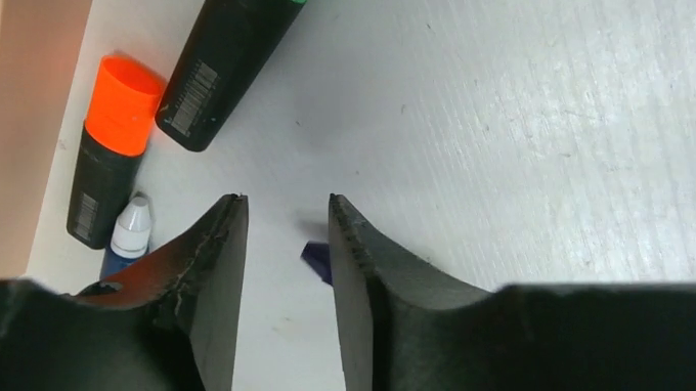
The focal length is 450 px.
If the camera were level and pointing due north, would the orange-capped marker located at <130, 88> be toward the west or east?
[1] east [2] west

[2] west

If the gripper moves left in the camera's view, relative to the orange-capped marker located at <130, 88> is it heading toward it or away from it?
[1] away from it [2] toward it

[2] toward it

